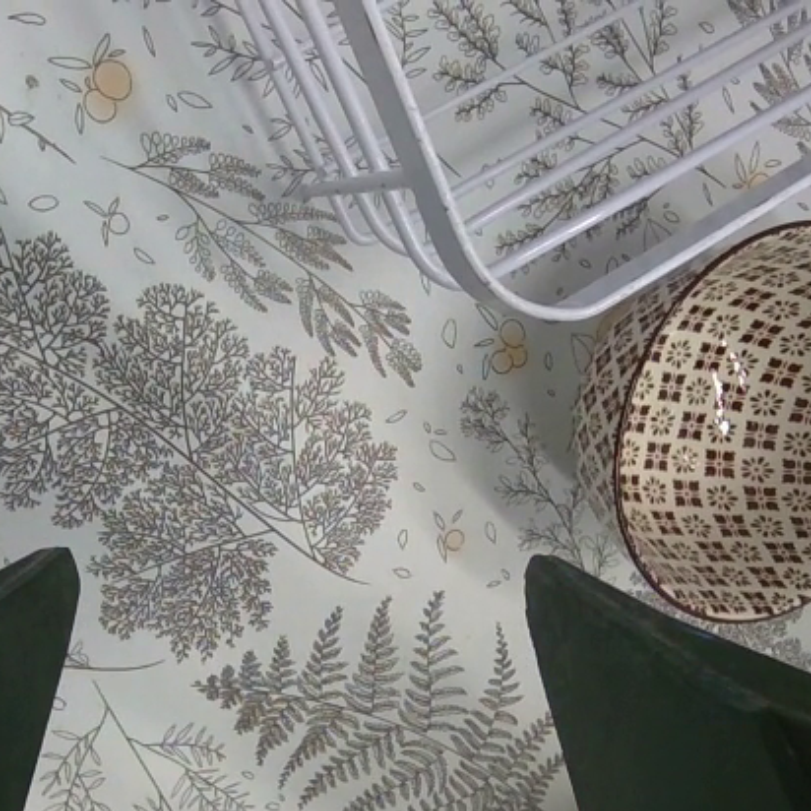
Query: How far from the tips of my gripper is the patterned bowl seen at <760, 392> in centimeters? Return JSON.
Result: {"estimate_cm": 20.4}
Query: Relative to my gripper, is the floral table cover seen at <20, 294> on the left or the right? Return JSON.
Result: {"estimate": "left"}
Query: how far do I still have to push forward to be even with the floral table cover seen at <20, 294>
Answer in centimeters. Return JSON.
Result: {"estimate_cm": 9.1}
